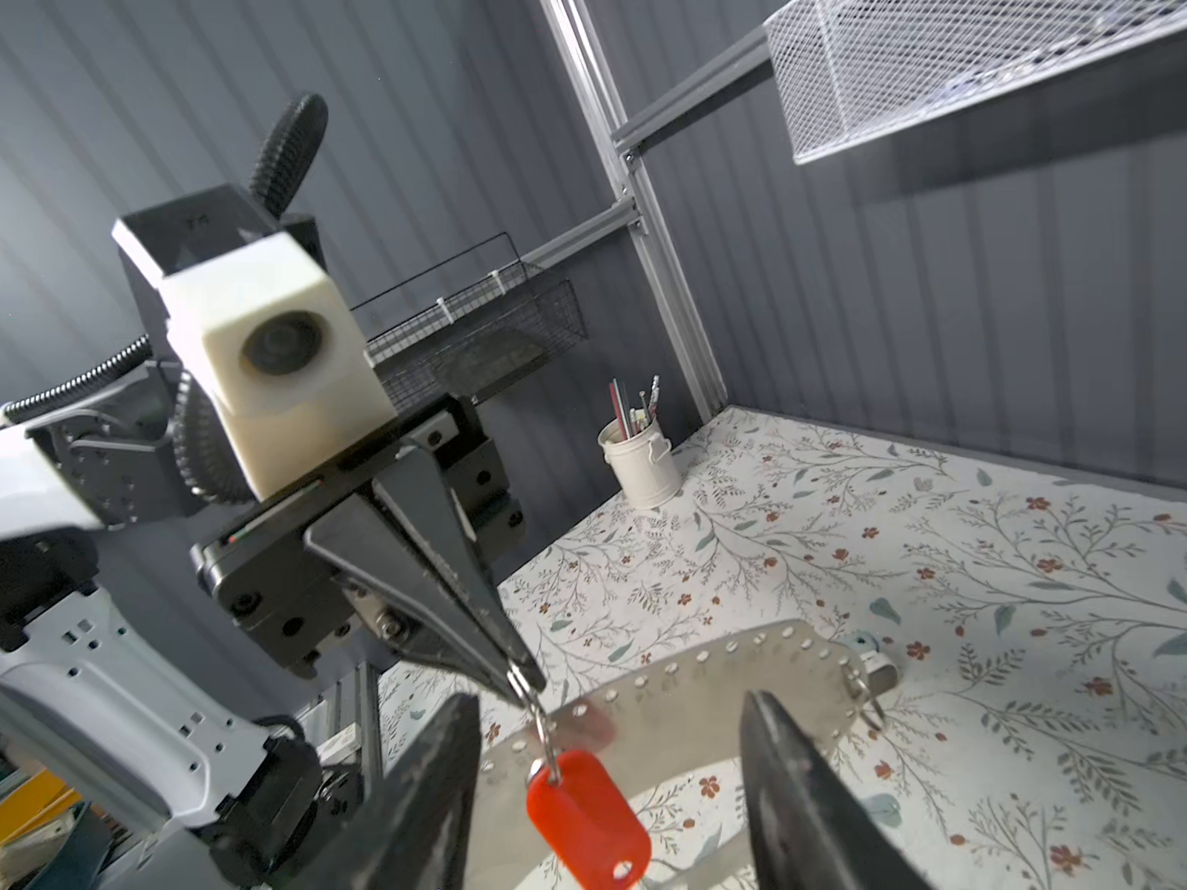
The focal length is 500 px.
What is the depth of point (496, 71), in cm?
72.3
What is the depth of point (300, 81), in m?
0.62
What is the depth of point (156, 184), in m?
0.57
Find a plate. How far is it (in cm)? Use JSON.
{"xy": [695, 677], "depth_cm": 14.2}
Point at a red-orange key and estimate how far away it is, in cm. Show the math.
Position in the image: (587, 816)
Opposite edges: (554, 849), (626, 801)
Size in pixels = √((626 − 554)² + (849 − 801)²) = 87 px
Physical size ≈ 2.1 cm
Depth = focal length × physical size / size in pixels = 500 × 2.1 / 87 = 12.1 cm
